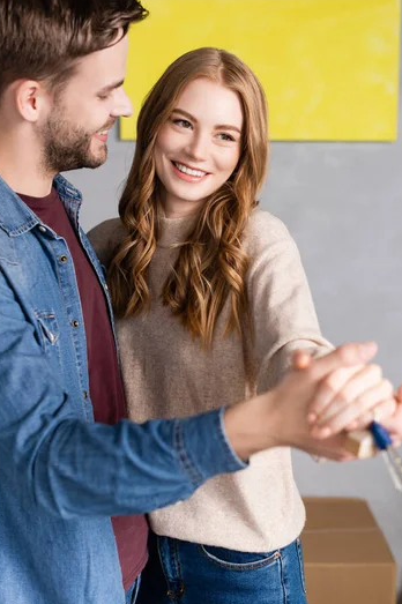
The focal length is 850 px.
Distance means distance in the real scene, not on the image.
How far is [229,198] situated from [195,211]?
64mm

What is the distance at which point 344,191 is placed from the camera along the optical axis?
2.66 meters

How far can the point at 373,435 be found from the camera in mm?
907

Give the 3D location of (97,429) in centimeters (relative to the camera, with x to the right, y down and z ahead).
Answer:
(-11, 14, 93)

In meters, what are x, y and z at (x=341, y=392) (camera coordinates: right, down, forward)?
(0.15, 0.09, 0.89)

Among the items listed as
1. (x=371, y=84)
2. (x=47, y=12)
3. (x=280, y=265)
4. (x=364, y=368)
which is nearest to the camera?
(x=364, y=368)

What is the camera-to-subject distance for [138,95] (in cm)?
257

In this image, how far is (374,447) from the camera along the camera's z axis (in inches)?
35.9

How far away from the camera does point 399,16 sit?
8.26 ft

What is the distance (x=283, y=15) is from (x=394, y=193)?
2.08 feet

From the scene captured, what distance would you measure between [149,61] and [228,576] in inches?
65.0

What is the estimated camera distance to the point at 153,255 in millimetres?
1506

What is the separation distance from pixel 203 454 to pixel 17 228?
0.44 metres

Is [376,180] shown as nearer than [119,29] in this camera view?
No

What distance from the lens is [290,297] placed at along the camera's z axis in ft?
4.18

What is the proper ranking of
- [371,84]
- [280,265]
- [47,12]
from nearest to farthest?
[47,12], [280,265], [371,84]

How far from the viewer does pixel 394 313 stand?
2.72 meters

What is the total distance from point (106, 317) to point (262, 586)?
0.52 meters

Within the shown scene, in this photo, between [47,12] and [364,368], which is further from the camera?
[47,12]

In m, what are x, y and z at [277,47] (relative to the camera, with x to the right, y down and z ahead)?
(0.23, -0.75, 2.54)

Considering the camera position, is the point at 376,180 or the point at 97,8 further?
the point at 376,180

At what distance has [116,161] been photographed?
8.74 feet

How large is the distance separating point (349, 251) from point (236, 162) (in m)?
1.28
